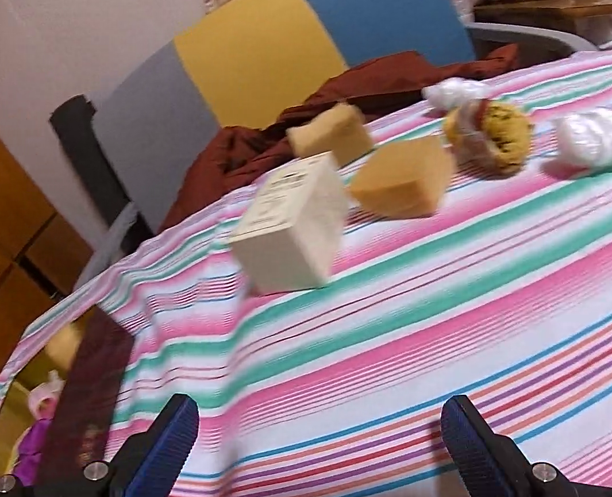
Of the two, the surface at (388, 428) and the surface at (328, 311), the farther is the surface at (328, 311).
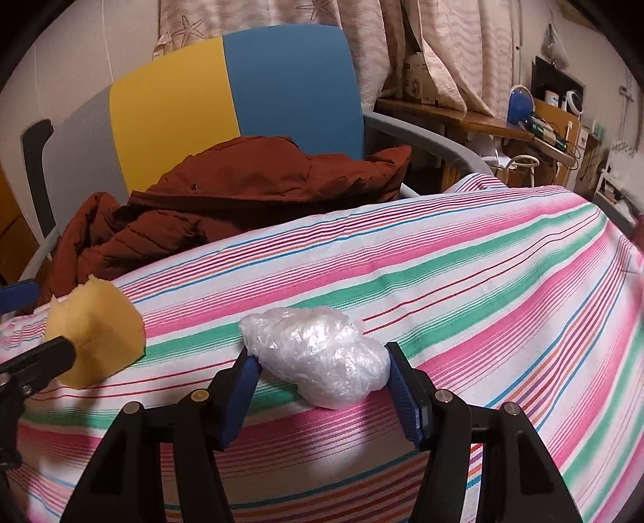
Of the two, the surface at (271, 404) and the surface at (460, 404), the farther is the surface at (271, 404).
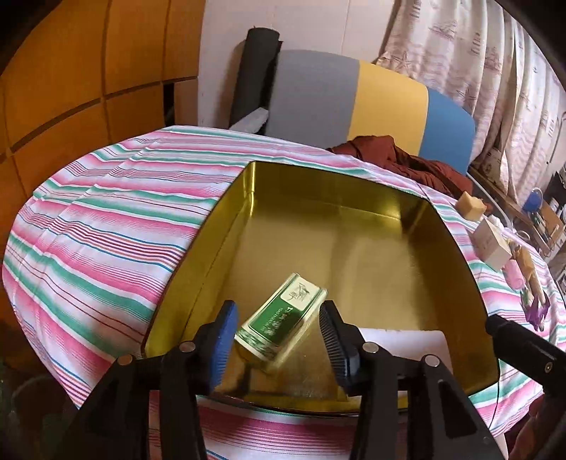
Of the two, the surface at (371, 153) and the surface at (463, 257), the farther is the surface at (371, 153).
